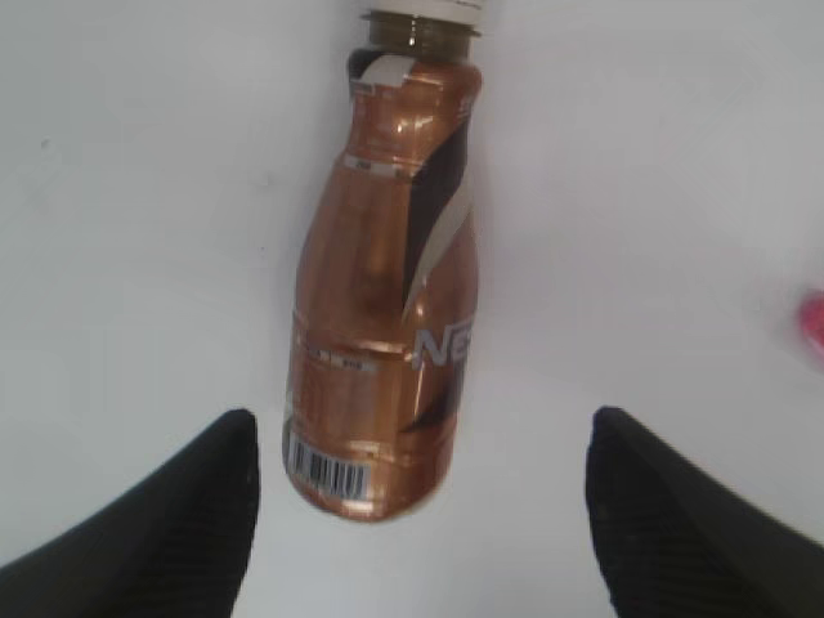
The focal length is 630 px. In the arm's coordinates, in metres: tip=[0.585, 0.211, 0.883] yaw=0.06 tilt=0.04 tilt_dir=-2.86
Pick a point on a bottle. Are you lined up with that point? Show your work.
Bottle: at (388, 271)
Where the gripper would land: (432, 323)
Error right in the picture ≈ -0.012 m
Error up in the picture ≈ 0.015 m
Picture right, in the arm's axes = (cos(yaw), sin(yaw)) = (cos(0.06), sin(0.06)) = (0.998, 0.060)
Picture up, in the arm's axes = (-sin(yaw), cos(yaw)) = (-0.060, 0.998)
Move = error right × picture right + error up × picture up = -0.012 × (0.998, 0.060) + 0.015 × (-0.060, 0.998) = (-0.013, 0.014) m
Target = tip + move = (0.585, 0.211) + (-0.013, 0.014) = (0.572, 0.225) m
Distance to move = √((-0.013)² + 0.014²) = 0.019 m
Lined up (within 0.02 m)? 0.019 < 0.02, so yes
